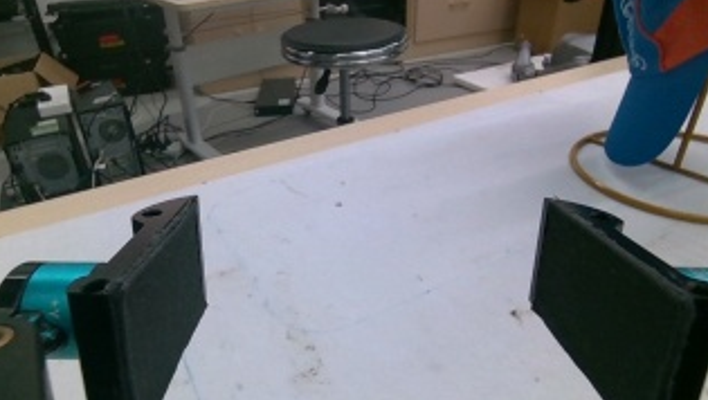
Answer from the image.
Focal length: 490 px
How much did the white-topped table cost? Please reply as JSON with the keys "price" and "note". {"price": null, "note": "The photo can't show what the table cost."}
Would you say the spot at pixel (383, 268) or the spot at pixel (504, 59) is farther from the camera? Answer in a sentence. Between the spot at pixel (383, 268) and the spot at pixel (504, 59), the one lying at greater depth is the spot at pixel (504, 59).
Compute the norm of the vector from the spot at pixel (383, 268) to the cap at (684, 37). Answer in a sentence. Taking depth into account, the spot at pixel (383, 268) and the cap at (684, 37) are 0.24 m apart.
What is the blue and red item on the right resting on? A yellowish wire stand
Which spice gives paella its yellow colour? Saffron
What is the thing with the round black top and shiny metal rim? A stool
